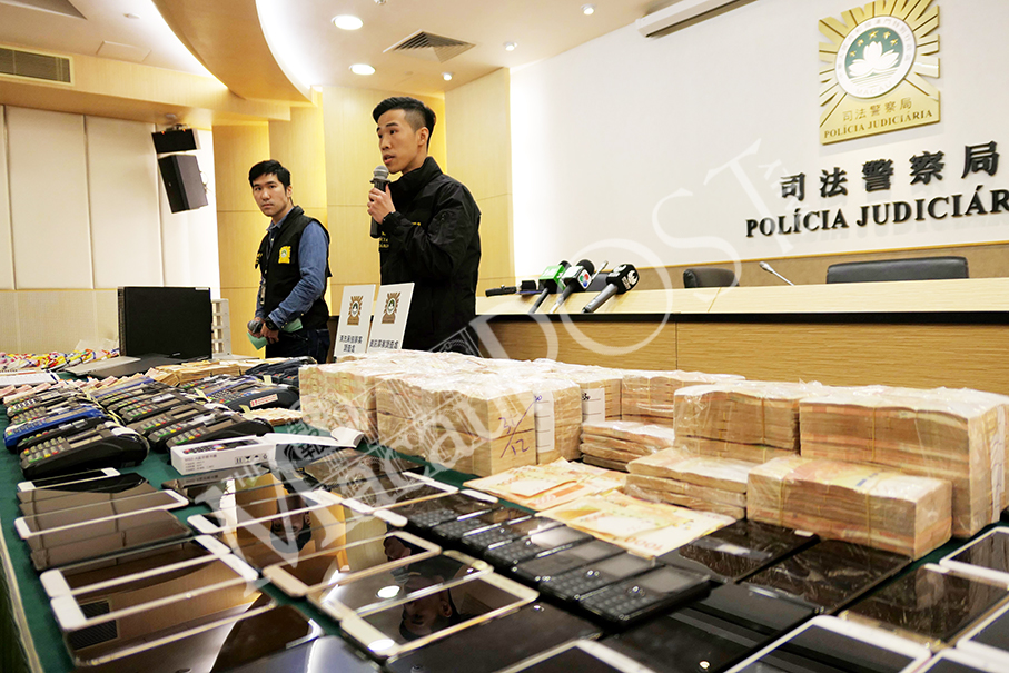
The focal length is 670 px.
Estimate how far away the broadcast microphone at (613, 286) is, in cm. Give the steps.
Edges: (582, 310), (638, 273)
Actual size across the line of sight ≈ 26.3 cm
Size in pixels = √((638 - 582)² + (310 - 273)²) = 67 px
Distance = focal length · actual size / size in pixels = 670 · 26.3 / 67 = 263.0 cm
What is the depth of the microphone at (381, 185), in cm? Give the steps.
Edges: (383, 165), (371, 237)
Actual size across the line of sight ≈ 24.0 cm
Size in pixels = √((383 - 371)² + (237 - 165)²) = 73 px
Distance = focal length · actual size / size in pixels = 670 · 24.0 / 73 = 220.3 cm
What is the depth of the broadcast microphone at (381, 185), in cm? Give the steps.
Edges: (383, 164), (371, 237)
Actual size across the line of sight ≈ 24.1 cm
Size in pixels = √((383 - 371)² + (237 - 164)²) = 74 px
Distance = focal length · actual size / size in pixels = 670 · 24.1 / 74 = 218.2 cm
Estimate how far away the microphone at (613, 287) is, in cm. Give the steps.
Edges: (582, 311), (638, 273)
Actual size across the line of sight ≈ 26.5 cm
Size in pixels = √((638 - 582)² + (311 - 273)²) = 68 px
Distance = focal length · actual size / size in pixels = 670 · 26.5 / 68 = 261.1 cm
